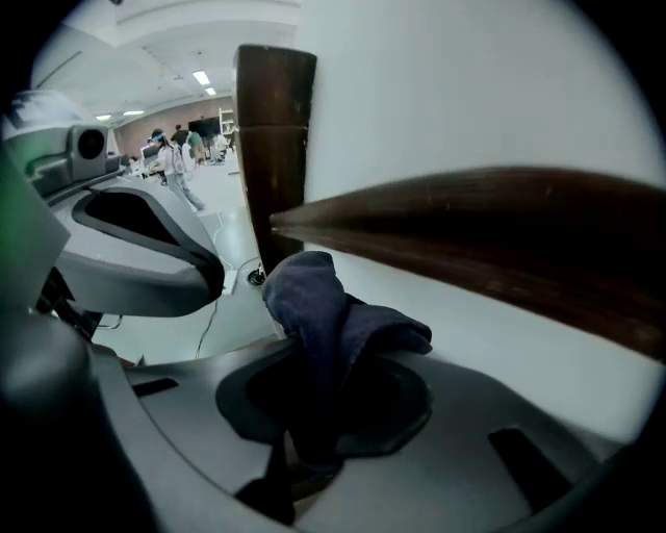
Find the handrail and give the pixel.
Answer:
[489,234]

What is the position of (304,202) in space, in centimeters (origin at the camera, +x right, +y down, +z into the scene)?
(-7.5, -16.0, 38.9)

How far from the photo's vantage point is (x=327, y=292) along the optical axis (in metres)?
0.103

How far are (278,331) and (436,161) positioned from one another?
1041 millimetres

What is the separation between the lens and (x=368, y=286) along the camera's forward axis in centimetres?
26.2

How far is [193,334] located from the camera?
2.870 feet

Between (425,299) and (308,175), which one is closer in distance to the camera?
(425,299)

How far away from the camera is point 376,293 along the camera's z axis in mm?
252

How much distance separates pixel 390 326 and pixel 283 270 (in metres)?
0.082

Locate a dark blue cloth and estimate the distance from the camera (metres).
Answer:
[324, 318], 0.092 metres

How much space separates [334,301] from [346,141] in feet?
0.769

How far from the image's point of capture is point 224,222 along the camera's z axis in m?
1.870

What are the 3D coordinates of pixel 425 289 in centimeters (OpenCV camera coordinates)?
(11.0, 3.1, 17.1)

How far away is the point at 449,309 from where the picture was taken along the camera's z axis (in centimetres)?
14.9

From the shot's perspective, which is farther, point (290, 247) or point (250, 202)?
point (290, 247)

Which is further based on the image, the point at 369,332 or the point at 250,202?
the point at 250,202

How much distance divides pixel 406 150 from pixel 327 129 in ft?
0.564

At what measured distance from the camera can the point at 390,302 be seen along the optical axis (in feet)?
0.749

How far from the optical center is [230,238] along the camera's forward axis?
5.401ft

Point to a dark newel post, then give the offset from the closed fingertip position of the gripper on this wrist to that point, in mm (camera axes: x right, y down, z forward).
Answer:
[273, 136], offset (-119, -320, 158)
